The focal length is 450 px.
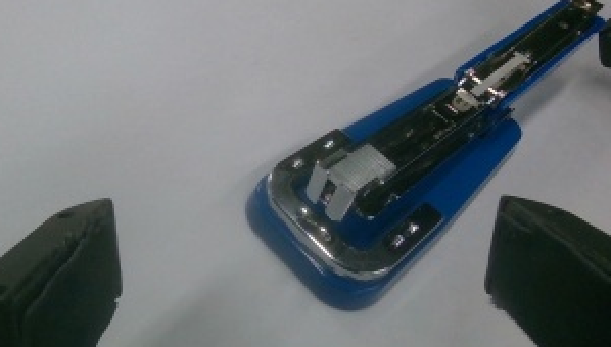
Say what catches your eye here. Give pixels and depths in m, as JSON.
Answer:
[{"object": "stapler", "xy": [379, 201], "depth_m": 0.146}]

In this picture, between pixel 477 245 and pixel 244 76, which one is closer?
pixel 477 245

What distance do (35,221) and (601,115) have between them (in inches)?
11.15

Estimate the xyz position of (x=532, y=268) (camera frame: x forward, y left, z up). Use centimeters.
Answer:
(8.5, -4.1, -1.8)

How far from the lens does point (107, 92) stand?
0.604ft

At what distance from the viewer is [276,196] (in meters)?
0.150

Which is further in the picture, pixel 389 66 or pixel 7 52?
pixel 389 66

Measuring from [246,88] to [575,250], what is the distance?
157 millimetres

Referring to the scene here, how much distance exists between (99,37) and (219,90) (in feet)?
0.213

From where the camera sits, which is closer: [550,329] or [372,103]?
[550,329]

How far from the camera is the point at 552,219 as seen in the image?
0.280 feet

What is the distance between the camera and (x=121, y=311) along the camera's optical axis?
5.07 inches

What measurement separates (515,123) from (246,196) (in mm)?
134

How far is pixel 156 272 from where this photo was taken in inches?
5.49

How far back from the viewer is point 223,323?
0.441 feet

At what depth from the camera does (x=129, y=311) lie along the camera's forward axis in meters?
0.129

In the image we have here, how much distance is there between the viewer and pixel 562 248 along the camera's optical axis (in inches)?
3.07

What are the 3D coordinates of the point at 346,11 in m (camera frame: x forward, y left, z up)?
(0.270, -0.023, 0.096)
